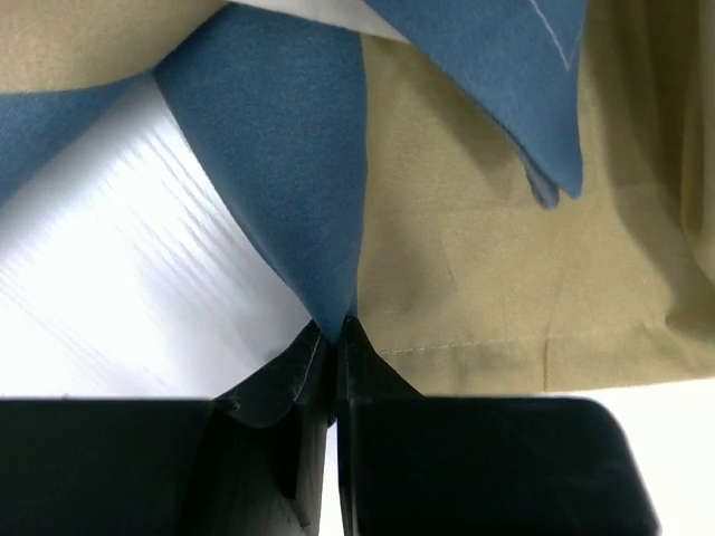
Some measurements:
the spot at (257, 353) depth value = 0.152 m
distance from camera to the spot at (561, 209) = 0.135 m
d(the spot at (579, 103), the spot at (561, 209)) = 0.031 m
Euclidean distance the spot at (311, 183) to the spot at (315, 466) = 0.071 m
